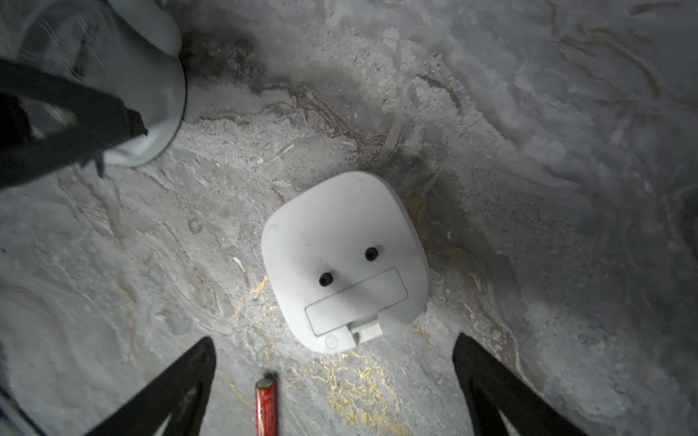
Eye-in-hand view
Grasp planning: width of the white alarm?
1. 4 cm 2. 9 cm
2. 9 cm
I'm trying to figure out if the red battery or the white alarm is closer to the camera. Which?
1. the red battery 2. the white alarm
2. the white alarm
